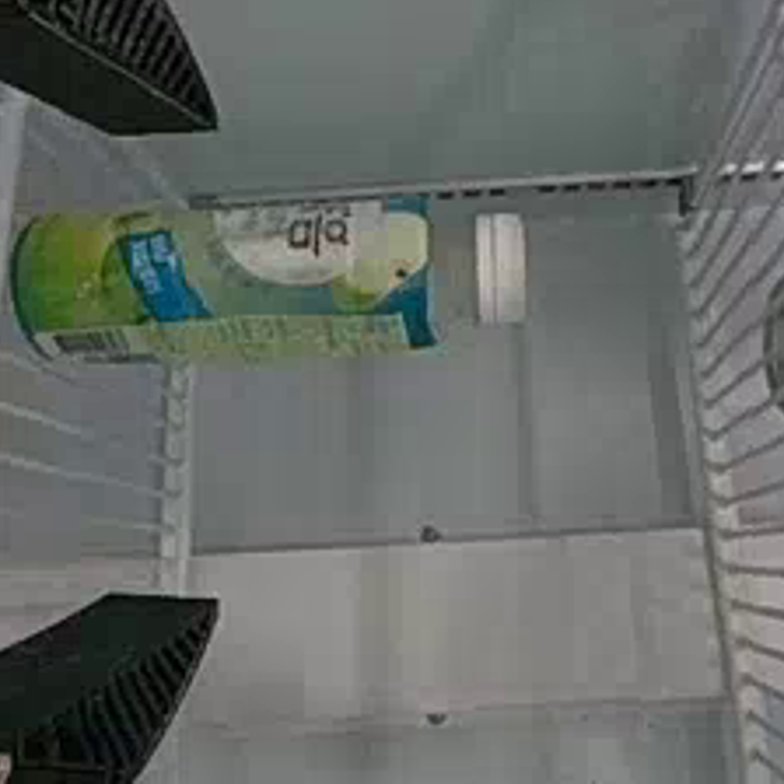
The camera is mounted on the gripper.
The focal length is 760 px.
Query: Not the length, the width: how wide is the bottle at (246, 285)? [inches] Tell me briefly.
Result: The breadth of the bottle at (246, 285) is about 2.1 inches.
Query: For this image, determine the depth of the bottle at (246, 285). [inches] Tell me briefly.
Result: The z-distance from the camera to the bottle at (246, 285) is 10.1 inches.
